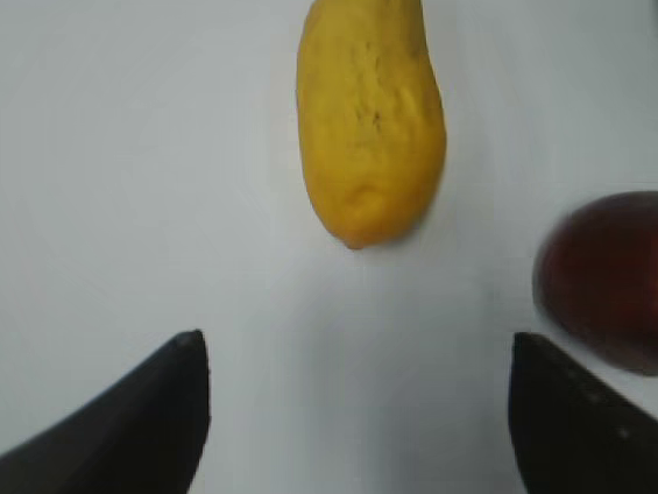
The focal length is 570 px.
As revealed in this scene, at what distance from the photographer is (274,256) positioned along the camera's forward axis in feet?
0.912

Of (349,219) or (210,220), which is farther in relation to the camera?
(210,220)

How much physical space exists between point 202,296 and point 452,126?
146 millimetres

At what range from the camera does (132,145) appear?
283 mm

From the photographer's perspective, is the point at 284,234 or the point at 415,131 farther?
the point at 284,234

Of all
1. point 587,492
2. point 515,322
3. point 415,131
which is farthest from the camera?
point 515,322

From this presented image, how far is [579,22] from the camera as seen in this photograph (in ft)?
0.849

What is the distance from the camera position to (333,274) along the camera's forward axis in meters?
0.275

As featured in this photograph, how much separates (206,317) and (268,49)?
133 mm

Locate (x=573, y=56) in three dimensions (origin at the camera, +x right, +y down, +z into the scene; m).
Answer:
(0.113, -0.088, 0.260)

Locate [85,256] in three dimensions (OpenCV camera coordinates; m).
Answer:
(-0.119, 0.005, 0.287)

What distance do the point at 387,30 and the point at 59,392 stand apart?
0.231m

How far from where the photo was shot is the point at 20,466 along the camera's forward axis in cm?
7.4

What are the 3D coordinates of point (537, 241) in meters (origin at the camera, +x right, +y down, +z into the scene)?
(0.098, -0.002, 0.265)

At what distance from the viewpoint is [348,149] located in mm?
222

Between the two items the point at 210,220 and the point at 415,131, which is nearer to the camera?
the point at 415,131

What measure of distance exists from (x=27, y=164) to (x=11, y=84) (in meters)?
0.041

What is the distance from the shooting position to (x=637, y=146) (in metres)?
0.259

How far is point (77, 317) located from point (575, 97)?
0.261m

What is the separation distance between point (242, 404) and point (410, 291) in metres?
0.098

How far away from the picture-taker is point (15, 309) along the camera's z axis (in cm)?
29.2

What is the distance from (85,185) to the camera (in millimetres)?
286

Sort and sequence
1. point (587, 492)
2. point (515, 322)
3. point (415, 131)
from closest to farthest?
point (587, 492), point (415, 131), point (515, 322)
